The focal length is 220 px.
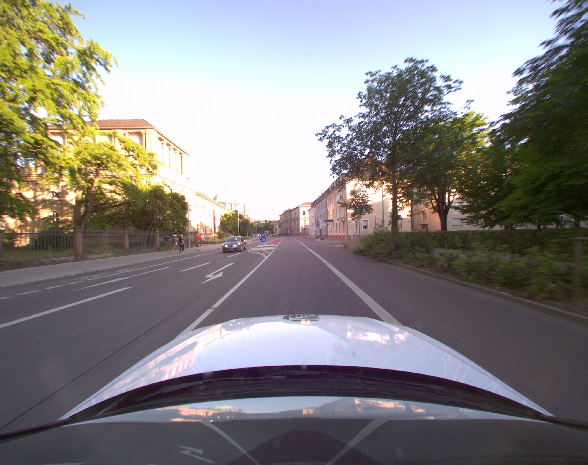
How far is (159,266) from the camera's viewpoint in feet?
41.9

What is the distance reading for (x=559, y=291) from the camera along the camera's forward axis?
4.86 metres

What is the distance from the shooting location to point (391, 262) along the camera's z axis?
1088cm

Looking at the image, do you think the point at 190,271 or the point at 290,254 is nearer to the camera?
the point at 190,271

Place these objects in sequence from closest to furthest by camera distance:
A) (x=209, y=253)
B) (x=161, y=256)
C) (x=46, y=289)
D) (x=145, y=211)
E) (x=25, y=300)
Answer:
(x=25, y=300), (x=46, y=289), (x=161, y=256), (x=209, y=253), (x=145, y=211)

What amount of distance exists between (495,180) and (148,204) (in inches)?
1183

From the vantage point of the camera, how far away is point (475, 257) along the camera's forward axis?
6.47 meters

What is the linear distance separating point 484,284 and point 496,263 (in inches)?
39.1

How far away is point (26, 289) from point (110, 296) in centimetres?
499

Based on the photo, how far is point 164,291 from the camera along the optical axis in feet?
20.6

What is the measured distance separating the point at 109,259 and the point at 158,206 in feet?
25.7

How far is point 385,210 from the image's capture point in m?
40.5

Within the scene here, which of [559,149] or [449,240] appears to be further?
[449,240]

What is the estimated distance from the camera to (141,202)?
18.3 m

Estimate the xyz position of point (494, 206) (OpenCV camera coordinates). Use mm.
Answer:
(11776, -1445, 13220)

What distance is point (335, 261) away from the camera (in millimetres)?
11680

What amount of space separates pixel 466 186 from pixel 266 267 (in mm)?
18046

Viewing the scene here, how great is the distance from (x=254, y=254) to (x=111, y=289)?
1002cm

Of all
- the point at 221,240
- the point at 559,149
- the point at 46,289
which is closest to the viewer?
the point at 559,149

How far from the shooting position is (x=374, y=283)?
21.5 ft

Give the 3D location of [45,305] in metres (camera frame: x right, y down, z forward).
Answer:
(-6.13, 1.79, 5.34)

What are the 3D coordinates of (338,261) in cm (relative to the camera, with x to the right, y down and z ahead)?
(220, 160, 1186)

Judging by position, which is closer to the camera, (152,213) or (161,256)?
(161,256)
